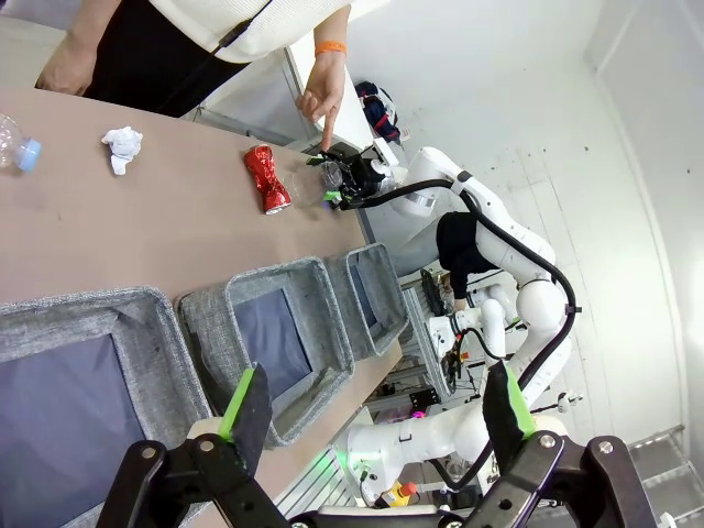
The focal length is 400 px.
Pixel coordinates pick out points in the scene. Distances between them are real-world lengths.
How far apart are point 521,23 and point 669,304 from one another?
2.701 meters

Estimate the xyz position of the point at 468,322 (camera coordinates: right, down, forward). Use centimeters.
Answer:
(57.8, 27.2, 197.3)

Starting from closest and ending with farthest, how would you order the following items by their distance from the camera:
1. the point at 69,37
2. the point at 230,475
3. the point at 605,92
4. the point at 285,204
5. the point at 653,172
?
the point at 230,475 → the point at 69,37 → the point at 285,204 → the point at 653,172 → the point at 605,92

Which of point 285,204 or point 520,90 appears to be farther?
point 520,90

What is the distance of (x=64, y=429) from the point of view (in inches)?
11.06

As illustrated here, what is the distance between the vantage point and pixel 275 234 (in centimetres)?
73.6

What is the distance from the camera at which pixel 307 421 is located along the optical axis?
517 mm

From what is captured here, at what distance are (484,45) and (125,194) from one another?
2.721 m

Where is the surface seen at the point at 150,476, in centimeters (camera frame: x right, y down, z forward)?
(-4.9, 5.0, 7.8)

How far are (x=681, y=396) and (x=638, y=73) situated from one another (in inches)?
118.15

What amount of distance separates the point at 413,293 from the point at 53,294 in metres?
1.661

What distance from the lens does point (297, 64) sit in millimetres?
1153

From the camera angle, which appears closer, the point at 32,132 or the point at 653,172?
the point at 32,132

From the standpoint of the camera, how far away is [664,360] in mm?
2893

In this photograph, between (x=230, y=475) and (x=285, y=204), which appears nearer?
(x=230, y=475)

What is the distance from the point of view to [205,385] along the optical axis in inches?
18.08

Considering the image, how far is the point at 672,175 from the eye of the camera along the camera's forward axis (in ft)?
7.090

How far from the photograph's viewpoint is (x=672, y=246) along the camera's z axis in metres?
2.540

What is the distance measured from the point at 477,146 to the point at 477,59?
84.8cm

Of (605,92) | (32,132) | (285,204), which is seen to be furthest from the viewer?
(605,92)

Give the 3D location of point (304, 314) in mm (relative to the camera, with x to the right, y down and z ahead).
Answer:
(-90, 80, 710)

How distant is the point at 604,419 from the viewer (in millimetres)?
3197

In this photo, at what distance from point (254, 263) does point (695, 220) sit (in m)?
2.899
